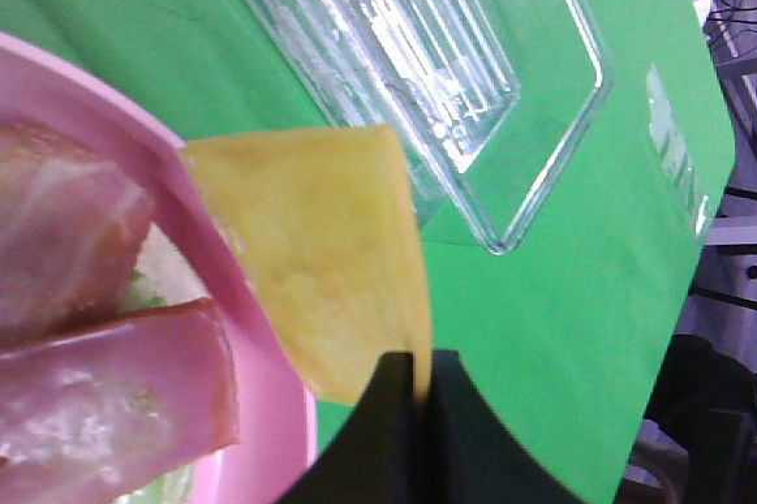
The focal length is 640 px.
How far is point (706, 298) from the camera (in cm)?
238.7
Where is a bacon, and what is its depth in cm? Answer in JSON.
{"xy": [76, 218], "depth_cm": 15.3}
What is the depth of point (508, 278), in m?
0.330
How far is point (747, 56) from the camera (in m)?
2.661
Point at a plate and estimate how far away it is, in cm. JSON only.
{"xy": [44, 90], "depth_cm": 15.4}
